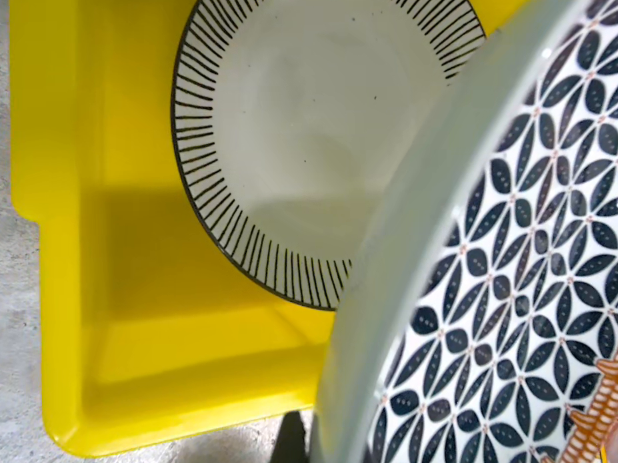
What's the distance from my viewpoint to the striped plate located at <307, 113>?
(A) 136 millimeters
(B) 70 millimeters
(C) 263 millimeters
(C)
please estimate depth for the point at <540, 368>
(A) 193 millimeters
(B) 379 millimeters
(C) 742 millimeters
(A)
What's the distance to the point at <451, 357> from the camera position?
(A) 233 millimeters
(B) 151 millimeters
(B)
